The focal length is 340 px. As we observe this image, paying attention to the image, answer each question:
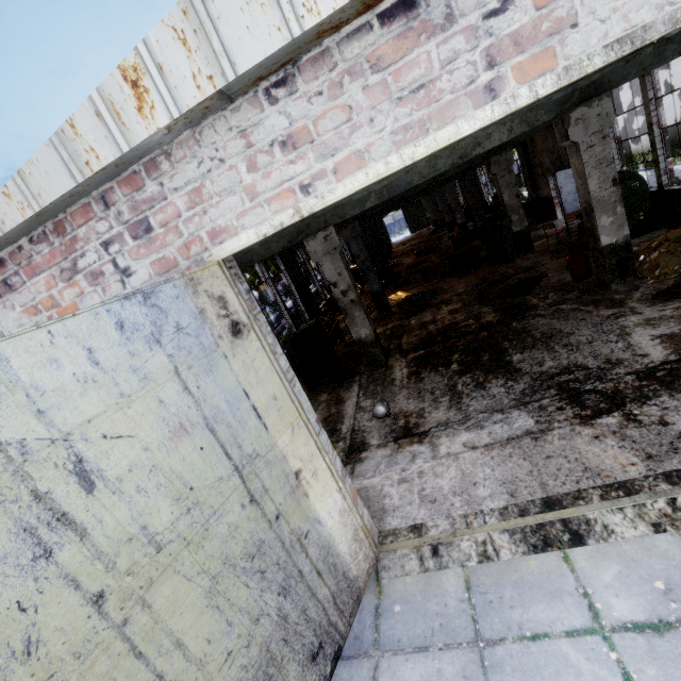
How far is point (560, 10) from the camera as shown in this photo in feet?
7.44

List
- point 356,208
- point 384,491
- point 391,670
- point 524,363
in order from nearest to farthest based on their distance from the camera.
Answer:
point 391,670 → point 384,491 → point 524,363 → point 356,208

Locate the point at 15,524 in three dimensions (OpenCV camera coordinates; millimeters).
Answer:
(-1677, 947, 1757)

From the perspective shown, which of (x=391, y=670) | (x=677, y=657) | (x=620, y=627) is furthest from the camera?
(x=391, y=670)

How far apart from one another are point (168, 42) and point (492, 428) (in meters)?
5.82

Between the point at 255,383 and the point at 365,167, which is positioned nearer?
the point at 365,167

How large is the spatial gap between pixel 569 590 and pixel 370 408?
477cm

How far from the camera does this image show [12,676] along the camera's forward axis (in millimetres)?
1644

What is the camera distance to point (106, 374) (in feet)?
7.31

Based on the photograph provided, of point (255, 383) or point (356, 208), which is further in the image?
point (356, 208)

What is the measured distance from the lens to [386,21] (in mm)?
2420

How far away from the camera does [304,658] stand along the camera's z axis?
2.99m

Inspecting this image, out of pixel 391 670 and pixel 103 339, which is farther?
pixel 391 670

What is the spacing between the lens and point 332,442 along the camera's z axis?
700cm

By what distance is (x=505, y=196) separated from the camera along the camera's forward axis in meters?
12.7

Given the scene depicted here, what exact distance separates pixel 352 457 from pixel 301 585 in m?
3.16

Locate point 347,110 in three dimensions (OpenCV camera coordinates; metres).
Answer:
(0.05, -1.79, 2.64)

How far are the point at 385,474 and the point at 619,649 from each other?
3.16 m

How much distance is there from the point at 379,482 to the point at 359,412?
241 cm

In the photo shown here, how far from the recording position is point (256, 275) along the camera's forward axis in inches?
901

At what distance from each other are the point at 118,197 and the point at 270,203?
1.46m

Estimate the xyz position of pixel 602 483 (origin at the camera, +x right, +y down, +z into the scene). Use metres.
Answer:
(2.92, 1.59, 3.79)

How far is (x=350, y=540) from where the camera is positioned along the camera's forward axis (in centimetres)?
380
